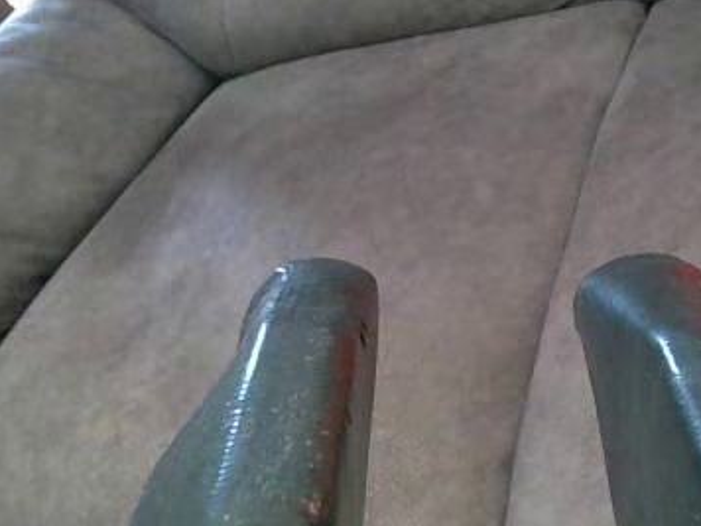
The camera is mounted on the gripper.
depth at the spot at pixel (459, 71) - 65.8 centimetres.
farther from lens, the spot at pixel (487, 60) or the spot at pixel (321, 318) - The spot at pixel (487, 60).
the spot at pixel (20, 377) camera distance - 66.5 centimetres.
